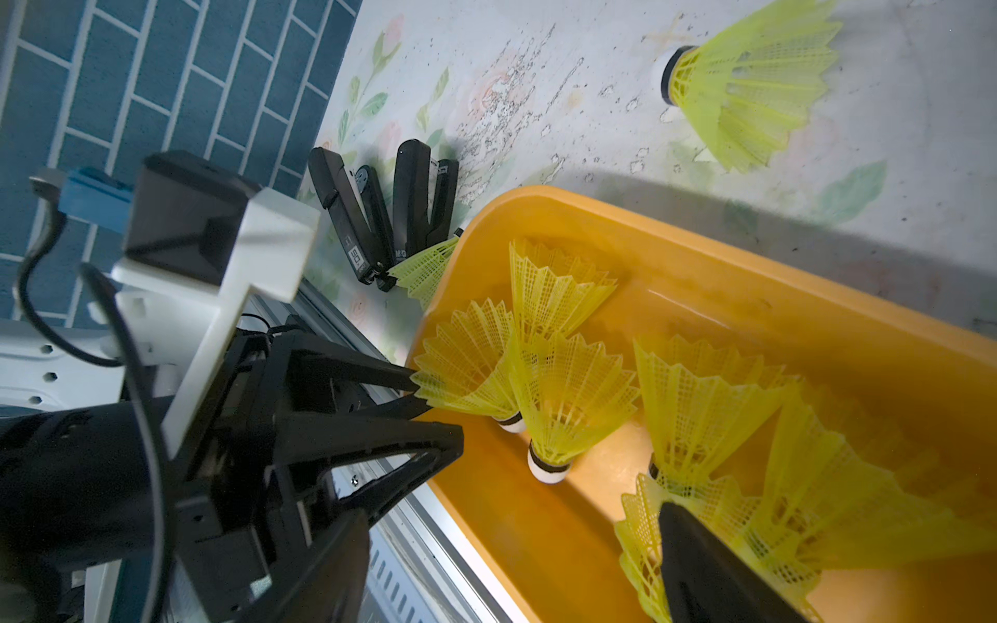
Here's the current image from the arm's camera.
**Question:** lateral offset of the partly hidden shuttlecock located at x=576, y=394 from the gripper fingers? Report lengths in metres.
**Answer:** Right: 0.038m

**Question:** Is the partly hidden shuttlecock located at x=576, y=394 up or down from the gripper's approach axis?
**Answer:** Down

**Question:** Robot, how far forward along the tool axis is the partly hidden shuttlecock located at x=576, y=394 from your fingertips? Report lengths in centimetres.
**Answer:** 8.3cm

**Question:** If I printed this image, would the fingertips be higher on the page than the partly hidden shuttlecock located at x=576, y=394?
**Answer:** No

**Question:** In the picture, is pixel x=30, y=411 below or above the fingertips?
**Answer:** Above

